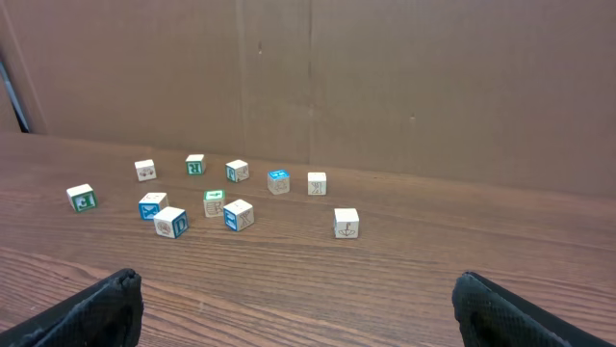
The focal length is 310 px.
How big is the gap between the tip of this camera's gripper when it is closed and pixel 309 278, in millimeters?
277

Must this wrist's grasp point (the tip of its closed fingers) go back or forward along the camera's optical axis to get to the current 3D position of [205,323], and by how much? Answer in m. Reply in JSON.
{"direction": "forward", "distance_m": 0.207}

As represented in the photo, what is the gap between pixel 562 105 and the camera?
49.7cm

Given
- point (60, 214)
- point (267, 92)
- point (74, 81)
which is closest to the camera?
point (60, 214)

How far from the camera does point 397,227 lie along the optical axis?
0.448 m

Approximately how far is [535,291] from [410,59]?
38.4 centimetres

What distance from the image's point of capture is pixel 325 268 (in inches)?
14.66

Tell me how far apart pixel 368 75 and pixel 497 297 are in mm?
532

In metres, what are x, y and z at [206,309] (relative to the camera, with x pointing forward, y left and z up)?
(0.316, 0.100, -0.140)

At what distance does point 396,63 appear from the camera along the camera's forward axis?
1.778 ft

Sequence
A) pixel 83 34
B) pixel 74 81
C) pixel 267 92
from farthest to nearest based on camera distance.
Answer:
pixel 74 81, pixel 83 34, pixel 267 92

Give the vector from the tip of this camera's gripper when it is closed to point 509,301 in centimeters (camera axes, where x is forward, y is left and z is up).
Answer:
(-2.2, -4.9, 0.4)

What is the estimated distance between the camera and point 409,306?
0.322m

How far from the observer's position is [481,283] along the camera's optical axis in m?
0.083

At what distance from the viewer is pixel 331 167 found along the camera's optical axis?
2.138 feet

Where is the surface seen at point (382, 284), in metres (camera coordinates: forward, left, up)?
(0.348, -0.087, -0.126)

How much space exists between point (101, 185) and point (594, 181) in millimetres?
866

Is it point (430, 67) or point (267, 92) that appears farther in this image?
point (267, 92)

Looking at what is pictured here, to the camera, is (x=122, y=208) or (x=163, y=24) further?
(x=163, y=24)

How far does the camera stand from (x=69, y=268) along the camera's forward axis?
37.0 cm

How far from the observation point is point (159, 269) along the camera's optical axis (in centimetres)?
37.0

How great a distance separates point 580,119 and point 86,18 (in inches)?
39.13

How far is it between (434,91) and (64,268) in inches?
23.60

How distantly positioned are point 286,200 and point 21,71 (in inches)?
33.32

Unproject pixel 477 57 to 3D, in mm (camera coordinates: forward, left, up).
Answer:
(503, -281, 186)

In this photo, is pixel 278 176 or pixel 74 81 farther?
pixel 74 81

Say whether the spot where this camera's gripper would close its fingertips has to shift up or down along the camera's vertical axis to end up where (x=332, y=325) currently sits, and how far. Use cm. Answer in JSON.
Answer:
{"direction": "down", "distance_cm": 11.4}
